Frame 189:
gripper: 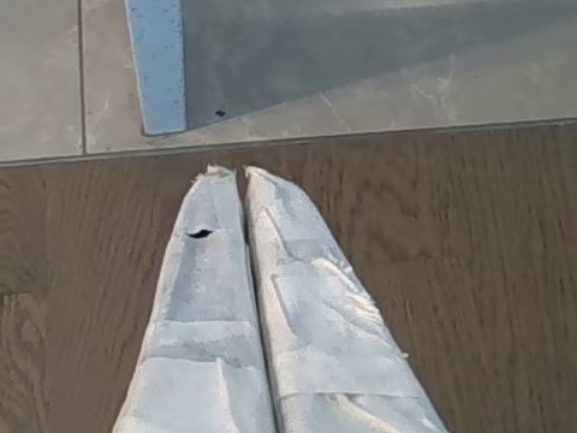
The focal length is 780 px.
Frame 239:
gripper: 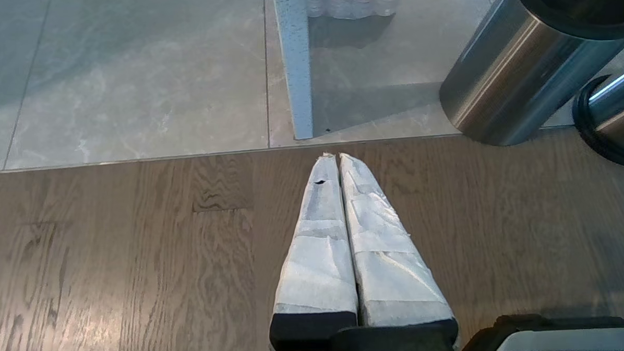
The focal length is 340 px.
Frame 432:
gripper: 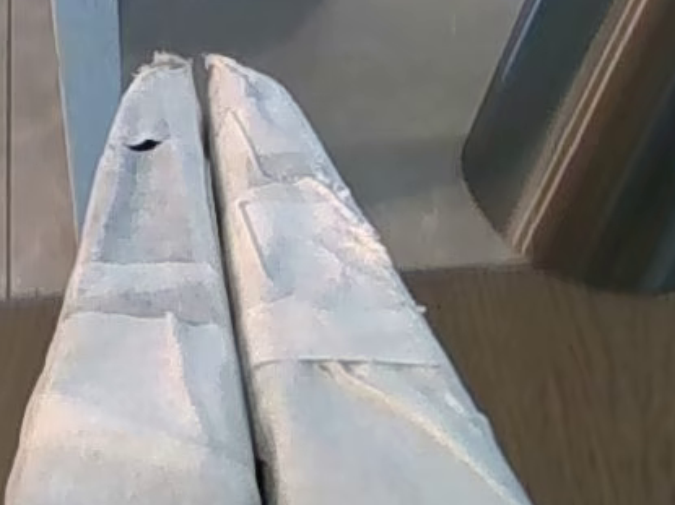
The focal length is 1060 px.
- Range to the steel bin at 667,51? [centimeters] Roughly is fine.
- ~77 cm
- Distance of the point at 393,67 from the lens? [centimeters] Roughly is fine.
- ~109 cm
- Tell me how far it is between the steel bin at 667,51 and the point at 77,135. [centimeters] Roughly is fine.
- ~41 cm
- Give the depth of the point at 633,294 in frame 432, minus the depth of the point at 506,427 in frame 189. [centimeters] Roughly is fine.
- 25 cm
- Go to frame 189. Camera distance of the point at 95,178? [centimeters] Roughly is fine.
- ~76 cm
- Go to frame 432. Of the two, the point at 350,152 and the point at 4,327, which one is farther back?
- the point at 350,152
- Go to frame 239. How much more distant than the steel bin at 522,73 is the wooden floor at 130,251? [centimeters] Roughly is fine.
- ~11 cm
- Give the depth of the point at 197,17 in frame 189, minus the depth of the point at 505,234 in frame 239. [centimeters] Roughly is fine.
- 14 cm
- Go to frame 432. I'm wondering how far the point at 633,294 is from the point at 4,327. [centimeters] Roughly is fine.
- ~53 cm
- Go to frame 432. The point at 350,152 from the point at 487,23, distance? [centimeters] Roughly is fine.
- ~24 cm
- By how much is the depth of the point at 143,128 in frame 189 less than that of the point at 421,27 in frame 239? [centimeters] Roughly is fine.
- 13 cm
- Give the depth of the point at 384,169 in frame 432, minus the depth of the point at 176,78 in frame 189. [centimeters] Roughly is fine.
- 31 cm
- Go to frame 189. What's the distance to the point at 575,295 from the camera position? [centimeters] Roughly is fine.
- ~77 cm
